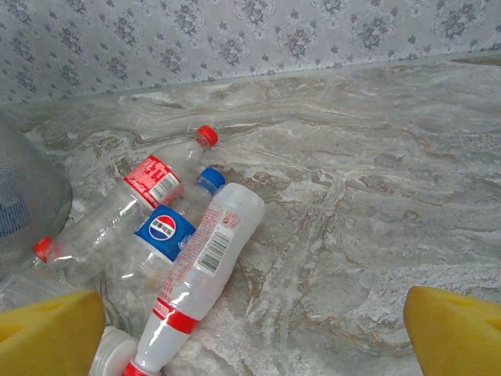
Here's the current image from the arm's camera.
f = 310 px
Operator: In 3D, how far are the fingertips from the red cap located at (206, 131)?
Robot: About 33.3 centimeters.
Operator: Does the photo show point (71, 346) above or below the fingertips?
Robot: Below.
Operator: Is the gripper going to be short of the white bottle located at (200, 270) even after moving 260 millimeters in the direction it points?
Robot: Nope.
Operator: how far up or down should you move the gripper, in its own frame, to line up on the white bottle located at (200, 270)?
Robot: Down by 11.3 centimeters.
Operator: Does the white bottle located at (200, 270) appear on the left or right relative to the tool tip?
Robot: Left.
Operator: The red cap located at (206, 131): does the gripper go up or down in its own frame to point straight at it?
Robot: Down.
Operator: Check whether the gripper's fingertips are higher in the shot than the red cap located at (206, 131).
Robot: Nope.
